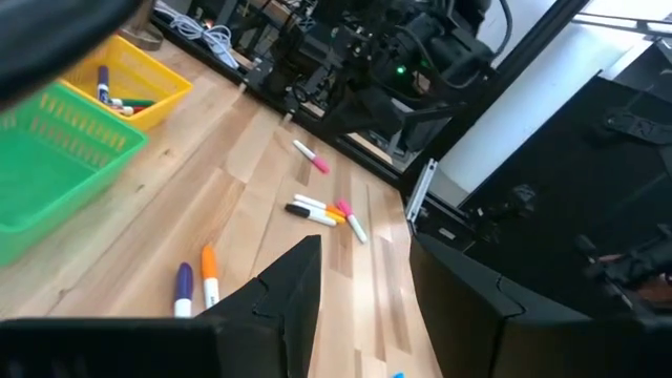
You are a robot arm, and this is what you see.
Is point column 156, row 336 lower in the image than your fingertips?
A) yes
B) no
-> A
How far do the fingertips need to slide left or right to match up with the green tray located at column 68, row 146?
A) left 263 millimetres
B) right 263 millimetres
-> A
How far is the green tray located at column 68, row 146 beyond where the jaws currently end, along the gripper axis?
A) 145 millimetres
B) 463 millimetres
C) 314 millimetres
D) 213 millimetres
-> D
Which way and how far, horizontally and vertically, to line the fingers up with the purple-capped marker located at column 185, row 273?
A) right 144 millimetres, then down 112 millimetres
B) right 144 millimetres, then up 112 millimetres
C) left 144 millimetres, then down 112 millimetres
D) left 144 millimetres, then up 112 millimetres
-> C
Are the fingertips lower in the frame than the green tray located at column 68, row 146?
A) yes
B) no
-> A
